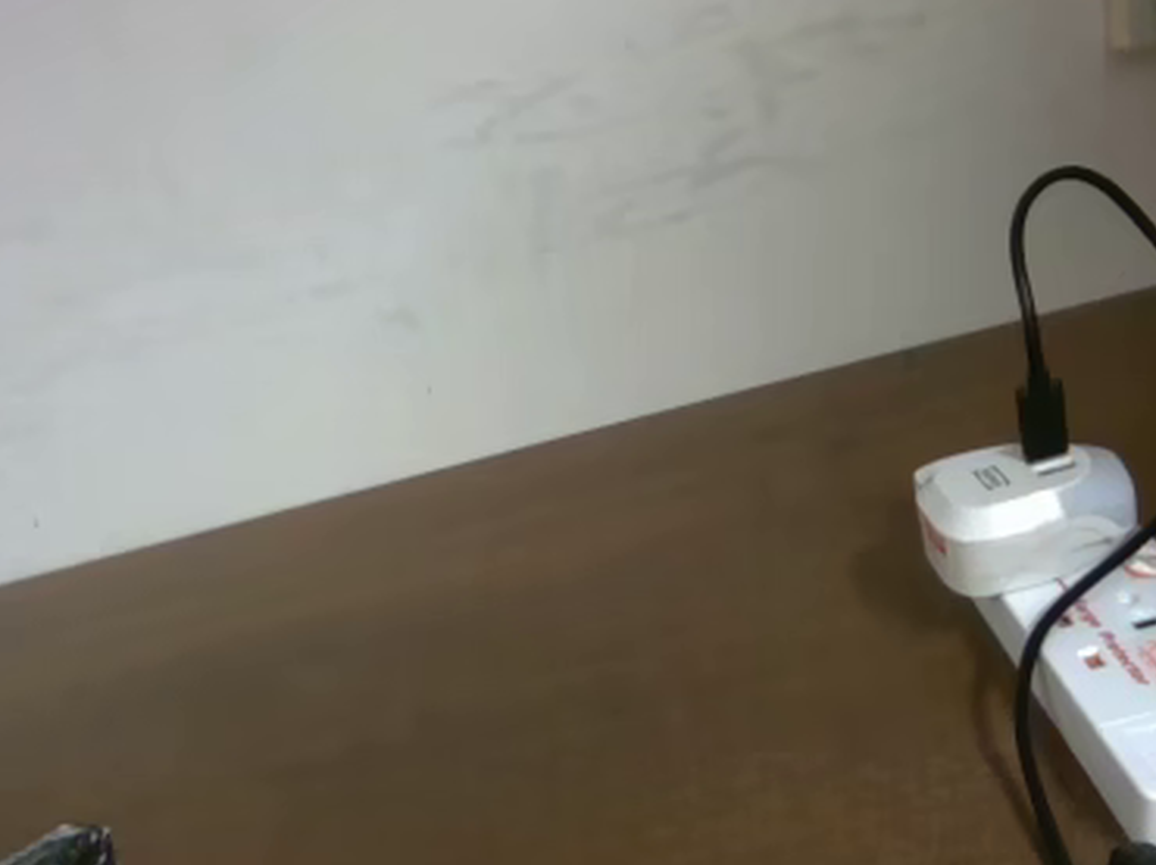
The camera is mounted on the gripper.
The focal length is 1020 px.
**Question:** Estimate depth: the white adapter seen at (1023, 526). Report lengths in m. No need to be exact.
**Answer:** Roughly 0.34 metres.

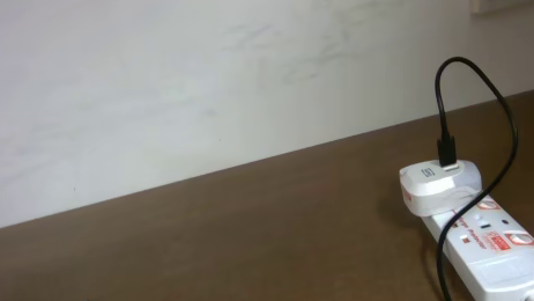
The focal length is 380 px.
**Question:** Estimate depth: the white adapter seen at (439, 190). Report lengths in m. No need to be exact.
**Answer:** Roughly 0.34 metres.

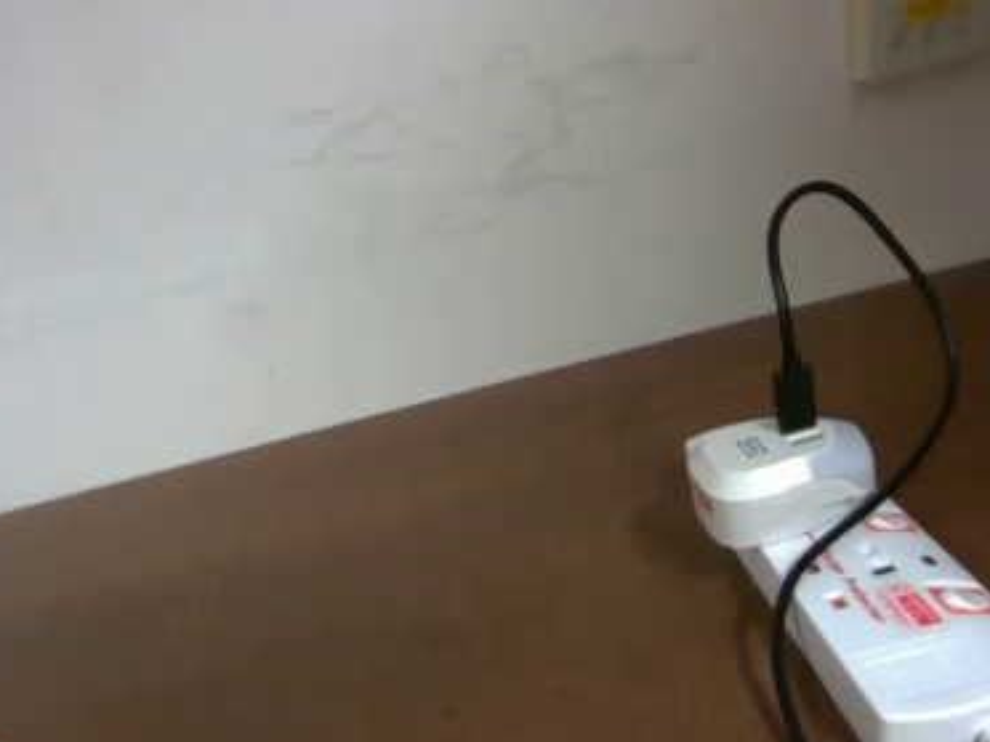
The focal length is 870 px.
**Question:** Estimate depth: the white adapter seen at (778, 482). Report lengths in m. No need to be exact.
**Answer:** Roughly 0.34 metres.

